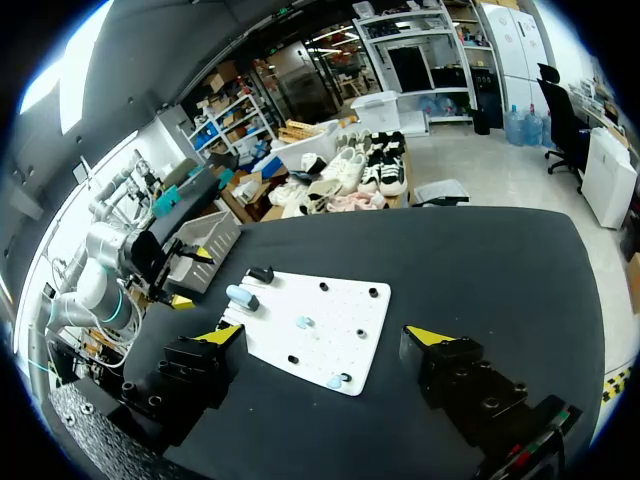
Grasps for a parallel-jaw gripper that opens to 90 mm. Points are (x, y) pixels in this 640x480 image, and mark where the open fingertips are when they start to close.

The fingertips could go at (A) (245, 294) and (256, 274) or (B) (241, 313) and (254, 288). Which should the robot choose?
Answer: B

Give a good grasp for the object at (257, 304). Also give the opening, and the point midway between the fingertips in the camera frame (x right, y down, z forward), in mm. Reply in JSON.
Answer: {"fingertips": [[240, 311], [251, 289]], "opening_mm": 45, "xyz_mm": [-136, 86, 342]}

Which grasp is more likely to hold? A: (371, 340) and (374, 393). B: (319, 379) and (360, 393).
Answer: B

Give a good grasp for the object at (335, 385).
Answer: [[327, 374], [356, 387]]

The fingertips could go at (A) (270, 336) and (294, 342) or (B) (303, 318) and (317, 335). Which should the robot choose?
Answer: B

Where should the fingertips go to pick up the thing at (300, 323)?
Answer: [[291, 325], [327, 325]]

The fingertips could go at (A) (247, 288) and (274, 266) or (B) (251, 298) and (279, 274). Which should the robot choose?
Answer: A

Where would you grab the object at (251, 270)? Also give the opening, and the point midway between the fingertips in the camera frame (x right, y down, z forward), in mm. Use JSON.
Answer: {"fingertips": [[259, 292], [271, 264]], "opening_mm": 63, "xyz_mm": [-112, 51, 388]}

